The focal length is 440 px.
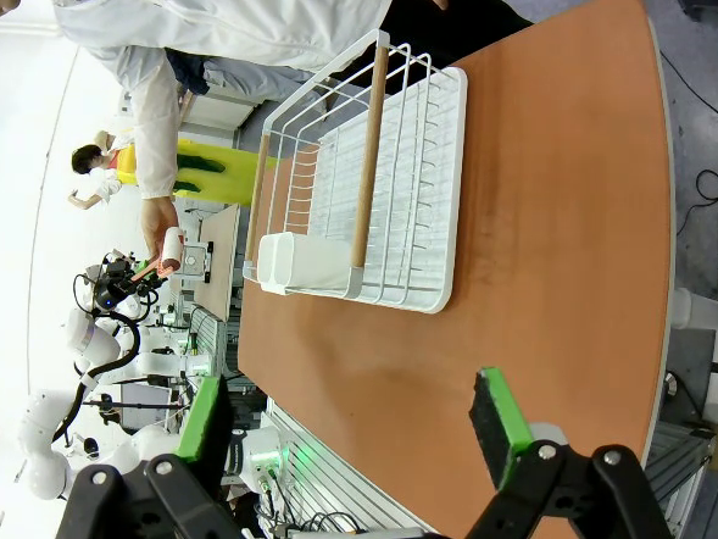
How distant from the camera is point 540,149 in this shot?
1.370ft

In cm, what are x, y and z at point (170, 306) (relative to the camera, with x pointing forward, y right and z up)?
(329.3, -150.6, -29.1)

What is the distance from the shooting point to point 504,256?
0.451 meters

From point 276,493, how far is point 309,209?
0.795 m

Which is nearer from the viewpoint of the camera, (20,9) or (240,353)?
(240,353)

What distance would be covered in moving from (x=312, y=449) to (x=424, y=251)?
2.127ft

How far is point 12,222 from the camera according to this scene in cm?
313.5

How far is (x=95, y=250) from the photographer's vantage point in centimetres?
358.1

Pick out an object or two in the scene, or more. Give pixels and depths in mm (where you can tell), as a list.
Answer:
- rack (380, 185)
- table (550, 245): 398 mm

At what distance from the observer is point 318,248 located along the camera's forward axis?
0.643 metres

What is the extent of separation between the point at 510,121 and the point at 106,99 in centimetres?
434.6

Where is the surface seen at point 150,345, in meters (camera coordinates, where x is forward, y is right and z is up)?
(3.127, -1.616, -0.585)

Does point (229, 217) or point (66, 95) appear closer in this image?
point (229, 217)

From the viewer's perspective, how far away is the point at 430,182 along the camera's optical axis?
564 mm

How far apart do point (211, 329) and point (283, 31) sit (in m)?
2.338

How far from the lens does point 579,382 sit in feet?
1.146

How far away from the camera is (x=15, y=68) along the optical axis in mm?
3033

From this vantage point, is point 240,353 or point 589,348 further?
point 240,353
